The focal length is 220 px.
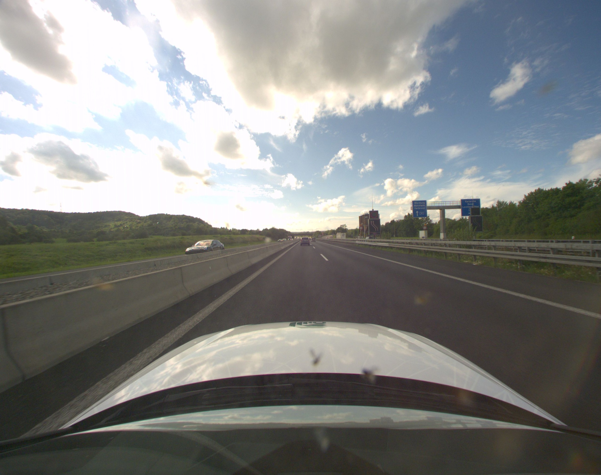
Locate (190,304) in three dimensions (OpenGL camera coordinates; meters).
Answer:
(-2.69, -1.59, -5.30)

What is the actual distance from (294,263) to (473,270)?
8.80 metres

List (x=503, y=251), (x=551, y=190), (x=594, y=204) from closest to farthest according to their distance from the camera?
(x=503, y=251), (x=594, y=204), (x=551, y=190)

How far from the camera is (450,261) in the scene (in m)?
13.1

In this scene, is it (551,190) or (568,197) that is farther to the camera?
(551,190)

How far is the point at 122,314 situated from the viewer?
3.89 m

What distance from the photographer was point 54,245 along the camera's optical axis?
2875cm

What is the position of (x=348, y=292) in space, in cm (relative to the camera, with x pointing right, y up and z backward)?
(119, -151, -616)

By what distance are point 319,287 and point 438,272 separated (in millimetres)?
5571

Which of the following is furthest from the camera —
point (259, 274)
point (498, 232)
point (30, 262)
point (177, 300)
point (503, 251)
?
point (498, 232)

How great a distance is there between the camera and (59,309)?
3002 mm

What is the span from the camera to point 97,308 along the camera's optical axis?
3500 millimetres

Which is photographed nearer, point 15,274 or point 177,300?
point 177,300

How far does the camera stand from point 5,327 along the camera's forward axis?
248 cm

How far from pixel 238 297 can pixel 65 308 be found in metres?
3.22

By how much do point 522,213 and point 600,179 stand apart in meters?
15.9

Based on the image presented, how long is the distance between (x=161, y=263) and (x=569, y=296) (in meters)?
12.7

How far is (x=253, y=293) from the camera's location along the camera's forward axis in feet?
20.4

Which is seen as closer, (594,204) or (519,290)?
(519,290)

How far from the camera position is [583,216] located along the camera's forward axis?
38.7 m

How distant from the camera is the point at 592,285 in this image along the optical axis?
21.2 feet

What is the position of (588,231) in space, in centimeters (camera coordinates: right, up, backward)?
(4610, 71, -3652)

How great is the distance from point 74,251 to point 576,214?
77252mm
